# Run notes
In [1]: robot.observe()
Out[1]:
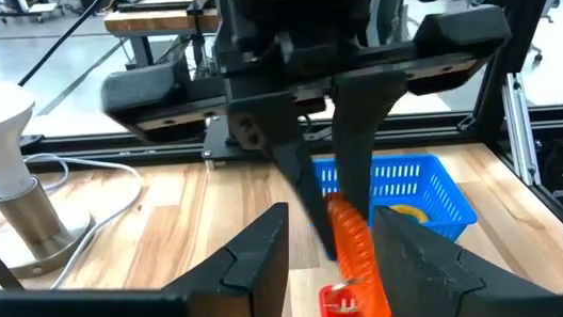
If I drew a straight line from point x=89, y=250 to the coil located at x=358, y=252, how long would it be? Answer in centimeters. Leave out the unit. 35.2
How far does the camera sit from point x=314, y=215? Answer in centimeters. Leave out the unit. 15.0
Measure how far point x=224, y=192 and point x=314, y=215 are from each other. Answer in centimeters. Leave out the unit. 32.0
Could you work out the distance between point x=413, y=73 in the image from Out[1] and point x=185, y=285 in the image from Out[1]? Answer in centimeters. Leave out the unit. 14.7
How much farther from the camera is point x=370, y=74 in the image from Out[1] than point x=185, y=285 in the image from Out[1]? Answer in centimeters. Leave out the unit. 8.3
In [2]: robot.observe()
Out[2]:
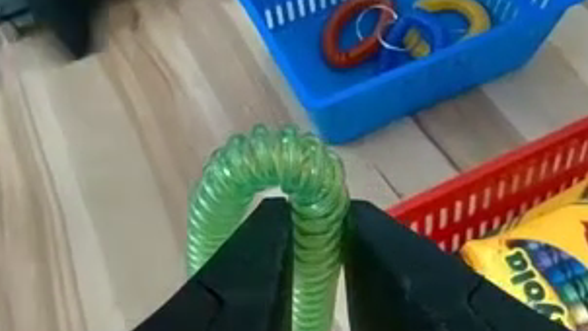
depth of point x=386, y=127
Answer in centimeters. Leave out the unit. 34.4
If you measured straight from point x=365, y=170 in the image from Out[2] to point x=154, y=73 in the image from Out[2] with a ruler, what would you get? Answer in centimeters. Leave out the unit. 14.3
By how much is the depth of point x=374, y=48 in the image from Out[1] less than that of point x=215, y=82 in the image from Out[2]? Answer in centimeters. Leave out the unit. 21.0
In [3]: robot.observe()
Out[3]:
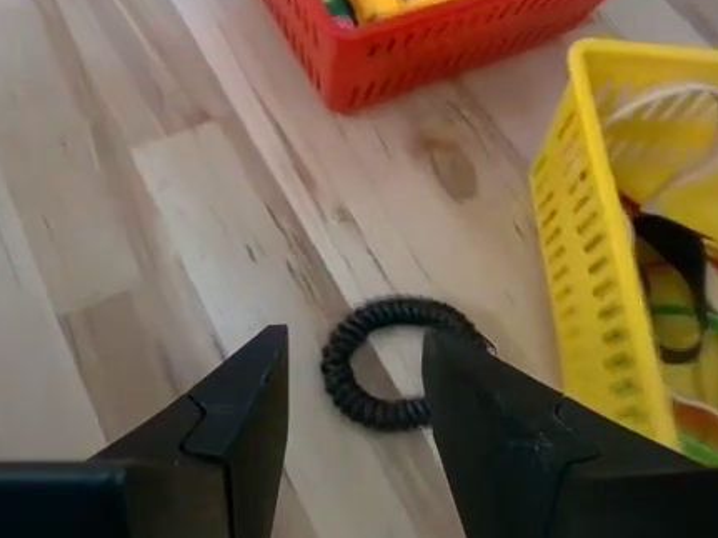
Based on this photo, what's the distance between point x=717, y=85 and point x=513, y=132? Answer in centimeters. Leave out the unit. 6.9
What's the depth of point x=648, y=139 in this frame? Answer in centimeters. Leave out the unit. 20.2
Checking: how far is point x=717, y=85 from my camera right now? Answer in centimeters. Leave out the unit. 18.6
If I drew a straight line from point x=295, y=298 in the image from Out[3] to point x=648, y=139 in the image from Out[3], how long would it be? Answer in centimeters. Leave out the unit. 14.0
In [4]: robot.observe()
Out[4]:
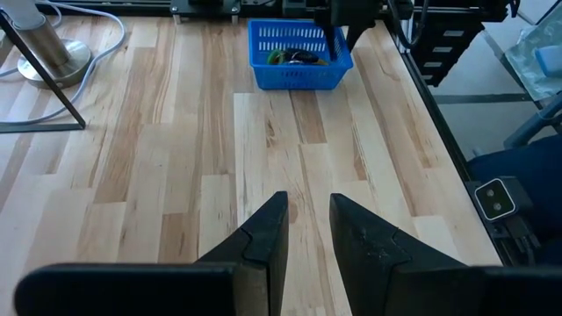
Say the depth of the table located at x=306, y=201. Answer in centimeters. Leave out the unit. 36.3
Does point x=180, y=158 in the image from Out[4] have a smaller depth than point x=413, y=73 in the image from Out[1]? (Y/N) N
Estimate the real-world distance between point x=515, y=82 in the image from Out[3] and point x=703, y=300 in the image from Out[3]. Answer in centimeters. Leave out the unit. 11.4
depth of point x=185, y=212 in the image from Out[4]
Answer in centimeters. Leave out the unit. 34.1
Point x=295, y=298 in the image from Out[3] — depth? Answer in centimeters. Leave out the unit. 18.4
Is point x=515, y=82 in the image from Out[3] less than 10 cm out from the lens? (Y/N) N
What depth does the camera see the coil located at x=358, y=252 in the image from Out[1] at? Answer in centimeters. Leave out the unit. 13.8
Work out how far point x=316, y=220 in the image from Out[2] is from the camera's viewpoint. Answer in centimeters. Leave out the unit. 9.9
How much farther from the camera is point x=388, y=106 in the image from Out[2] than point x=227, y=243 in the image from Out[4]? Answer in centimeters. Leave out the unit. 25.0
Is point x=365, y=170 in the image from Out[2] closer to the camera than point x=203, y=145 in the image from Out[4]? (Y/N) Y
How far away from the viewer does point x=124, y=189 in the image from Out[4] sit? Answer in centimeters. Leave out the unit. 34.9
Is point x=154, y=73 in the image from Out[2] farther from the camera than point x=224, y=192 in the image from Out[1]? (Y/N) N
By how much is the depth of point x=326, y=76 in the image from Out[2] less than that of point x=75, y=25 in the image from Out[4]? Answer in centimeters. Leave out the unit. 13.3
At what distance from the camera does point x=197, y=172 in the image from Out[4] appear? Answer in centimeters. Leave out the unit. 36.9
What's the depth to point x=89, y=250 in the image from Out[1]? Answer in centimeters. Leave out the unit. 38.6
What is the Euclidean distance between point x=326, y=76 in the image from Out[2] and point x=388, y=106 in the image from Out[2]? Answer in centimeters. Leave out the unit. 5.8
